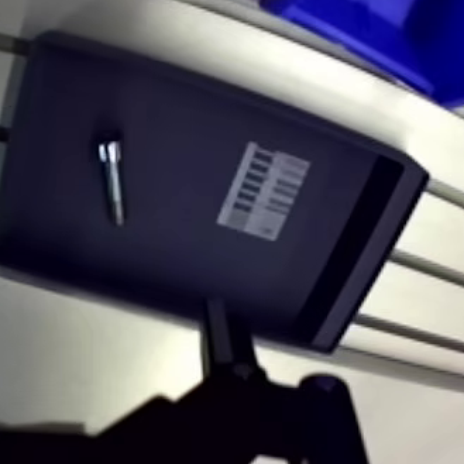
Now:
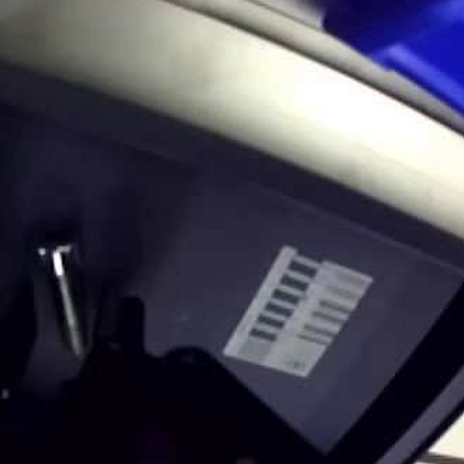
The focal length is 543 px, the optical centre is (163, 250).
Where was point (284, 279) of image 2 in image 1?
[252, 165]
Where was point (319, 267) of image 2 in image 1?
[273, 155]
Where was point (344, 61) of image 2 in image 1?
[278, 28]
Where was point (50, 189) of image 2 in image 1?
[102, 112]
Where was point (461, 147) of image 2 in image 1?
[358, 75]
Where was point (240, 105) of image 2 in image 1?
[216, 56]
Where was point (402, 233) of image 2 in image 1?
[320, 123]
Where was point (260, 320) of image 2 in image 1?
[239, 196]
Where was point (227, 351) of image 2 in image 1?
[219, 221]
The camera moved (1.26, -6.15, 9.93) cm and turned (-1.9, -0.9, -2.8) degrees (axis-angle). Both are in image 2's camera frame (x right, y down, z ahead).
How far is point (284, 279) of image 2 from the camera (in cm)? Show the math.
Match in image 1: (252, 165)
Lens distortion: small
With the camera's turn undone = (252, 165) rotated by (1.9, 0.9, 2.8) degrees = (266, 151)
Shift in y = 151 - 279 = -128 px
Pixels from centre = 151 - 250 = -99 px
Depth = (focal length * move down - pixels from centre * move ahead) / shift = (543 * (-6.15) - (-99) * 9.93) / (-128) = (-3339.45 - (-983.07)) / (-128) = -2356.38 / (-128) = 18.4 cm
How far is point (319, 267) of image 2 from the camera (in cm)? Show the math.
Match in image 1: (273, 155)
Lens distortion: too large to triangulate
Depth ~ 17.6 cm
